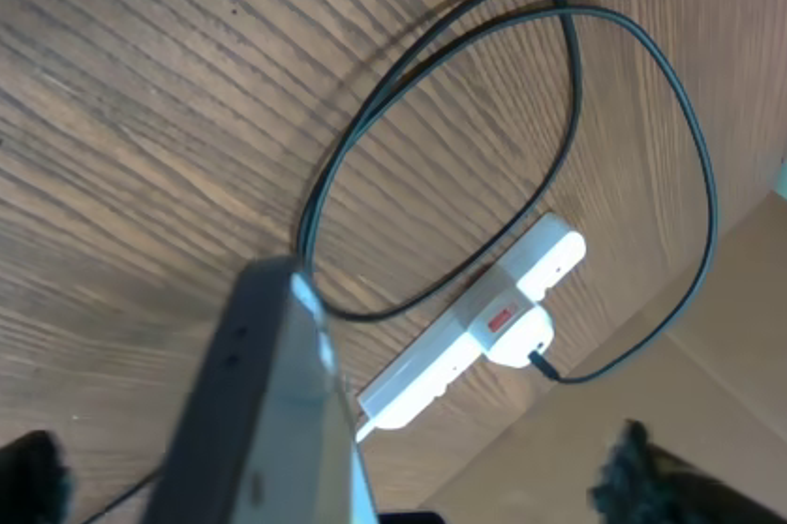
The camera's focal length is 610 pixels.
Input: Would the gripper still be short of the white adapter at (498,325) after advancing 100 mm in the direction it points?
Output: Yes
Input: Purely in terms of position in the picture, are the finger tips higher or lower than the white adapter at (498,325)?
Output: Lower
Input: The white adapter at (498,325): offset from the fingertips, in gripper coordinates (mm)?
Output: 103 mm right / 156 mm down / 280 mm forward
